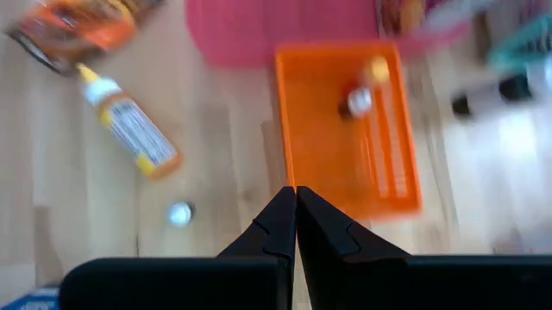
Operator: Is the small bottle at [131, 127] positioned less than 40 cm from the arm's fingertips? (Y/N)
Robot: Y.
